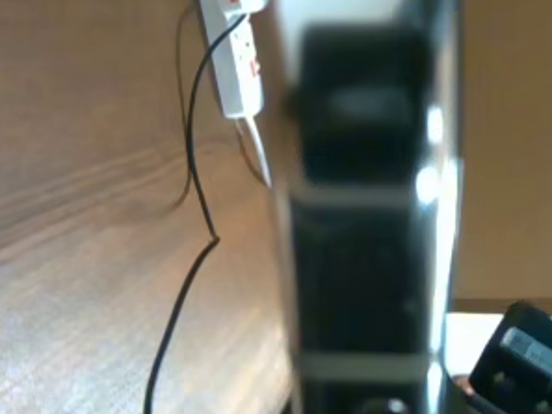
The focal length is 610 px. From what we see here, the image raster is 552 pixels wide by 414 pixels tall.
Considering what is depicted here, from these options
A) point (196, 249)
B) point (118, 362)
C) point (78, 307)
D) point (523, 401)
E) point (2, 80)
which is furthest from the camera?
point (196, 249)

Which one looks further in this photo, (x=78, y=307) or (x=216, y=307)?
(x=216, y=307)

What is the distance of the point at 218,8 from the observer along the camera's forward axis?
60.1 cm

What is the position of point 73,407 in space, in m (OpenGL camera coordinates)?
(-0.127, -0.129, -0.430)

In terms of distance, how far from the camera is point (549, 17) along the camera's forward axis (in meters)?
0.82

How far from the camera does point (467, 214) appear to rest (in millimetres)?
956

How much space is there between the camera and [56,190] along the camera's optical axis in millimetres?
427

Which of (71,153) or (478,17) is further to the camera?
(478,17)

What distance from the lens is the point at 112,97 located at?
483 mm

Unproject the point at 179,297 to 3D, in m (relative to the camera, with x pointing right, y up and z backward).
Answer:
(-0.079, -0.077, -0.546)

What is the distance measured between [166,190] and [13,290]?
170 mm

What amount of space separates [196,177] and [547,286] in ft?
2.09

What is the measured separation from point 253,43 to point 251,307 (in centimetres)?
29.8

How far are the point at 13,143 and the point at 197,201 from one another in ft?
0.68

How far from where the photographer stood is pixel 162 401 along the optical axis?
1.692 feet

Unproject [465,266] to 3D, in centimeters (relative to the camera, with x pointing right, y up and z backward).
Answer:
(31.6, -10.1, -97.9)

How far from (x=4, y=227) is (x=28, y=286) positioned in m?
0.04

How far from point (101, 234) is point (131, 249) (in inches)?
1.35

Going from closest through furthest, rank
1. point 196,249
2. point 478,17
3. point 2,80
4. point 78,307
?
point 2,80
point 78,307
point 196,249
point 478,17

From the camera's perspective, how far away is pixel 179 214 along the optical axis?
553 millimetres

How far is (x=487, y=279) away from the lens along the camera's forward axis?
3.177 feet

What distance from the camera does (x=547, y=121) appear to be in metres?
0.87
